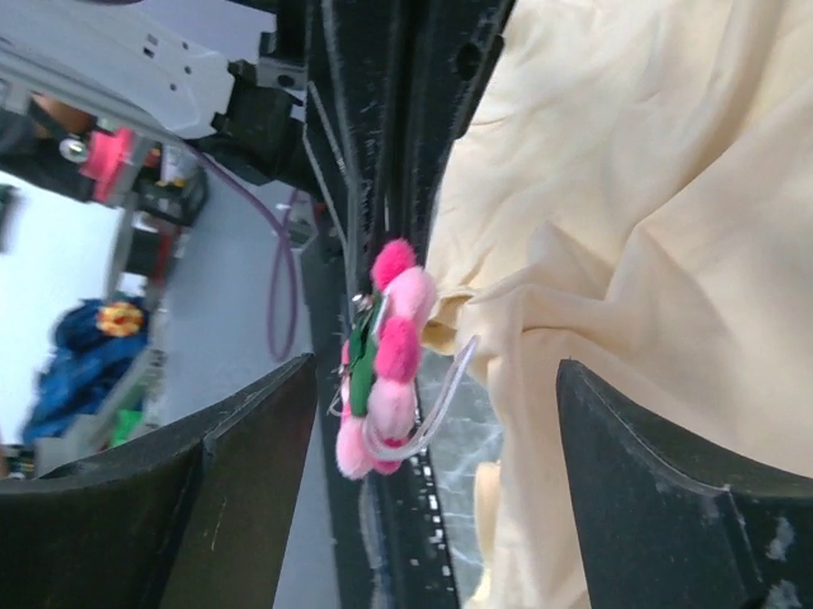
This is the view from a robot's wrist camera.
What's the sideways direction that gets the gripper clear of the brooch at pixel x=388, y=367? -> right
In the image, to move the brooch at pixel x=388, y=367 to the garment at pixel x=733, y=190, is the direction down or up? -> up
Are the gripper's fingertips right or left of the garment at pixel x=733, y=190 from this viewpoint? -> left
